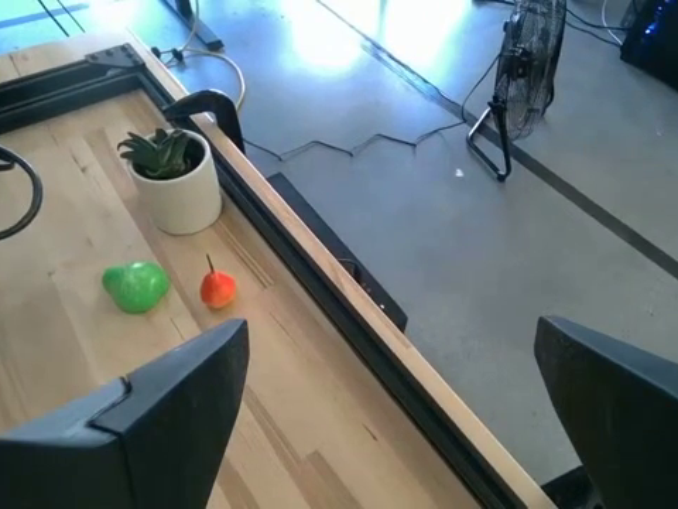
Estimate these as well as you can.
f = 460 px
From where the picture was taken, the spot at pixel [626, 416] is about 7.5 centimeters away.
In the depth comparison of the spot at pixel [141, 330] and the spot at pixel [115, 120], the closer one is the spot at pixel [141, 330].
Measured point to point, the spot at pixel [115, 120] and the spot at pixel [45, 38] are 228.4 centimeters apart.
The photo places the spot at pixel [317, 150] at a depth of 185.5 centimeters.
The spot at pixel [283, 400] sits 36.5 centimeters from the camera.
